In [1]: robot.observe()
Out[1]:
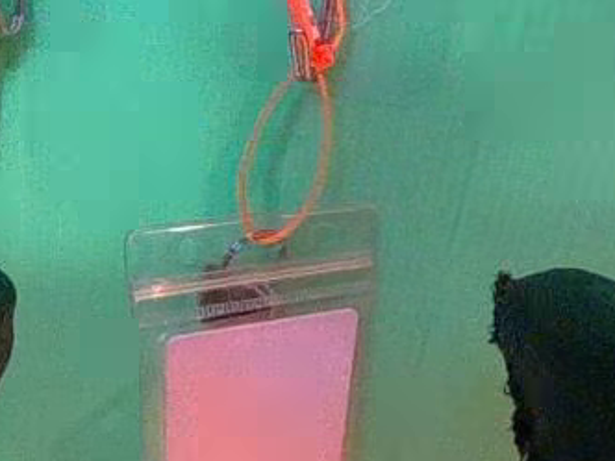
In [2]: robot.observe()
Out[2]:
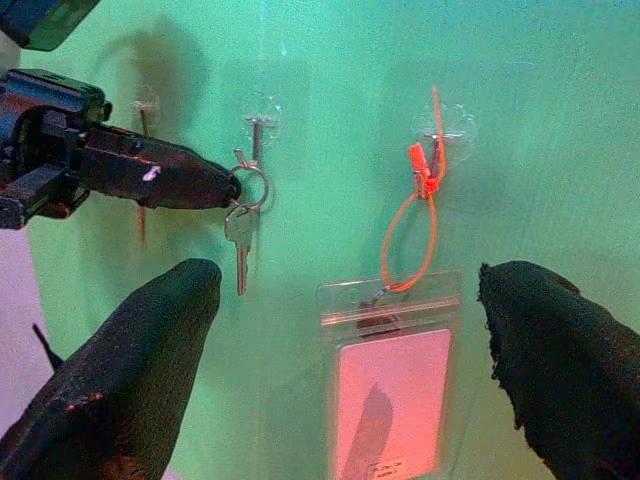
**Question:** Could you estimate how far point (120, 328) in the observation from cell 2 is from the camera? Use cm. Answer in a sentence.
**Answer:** I'd say 7.0 cm.

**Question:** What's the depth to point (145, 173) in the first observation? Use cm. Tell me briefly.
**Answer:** Roughly 19.8 cm from the viewpoint.

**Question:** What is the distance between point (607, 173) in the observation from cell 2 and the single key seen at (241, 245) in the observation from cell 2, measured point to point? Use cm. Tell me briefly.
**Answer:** Roughly 17.2 cm.

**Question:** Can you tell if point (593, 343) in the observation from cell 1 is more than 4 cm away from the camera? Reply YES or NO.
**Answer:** YES.

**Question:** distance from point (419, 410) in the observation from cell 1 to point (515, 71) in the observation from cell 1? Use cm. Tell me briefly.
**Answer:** About 8.4 cm, straight-line.

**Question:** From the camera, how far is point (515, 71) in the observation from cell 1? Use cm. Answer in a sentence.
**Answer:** Its depth is about 15.7 cm.

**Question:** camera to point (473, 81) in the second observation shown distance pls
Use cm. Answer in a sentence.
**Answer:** It's 14.8 cm away.

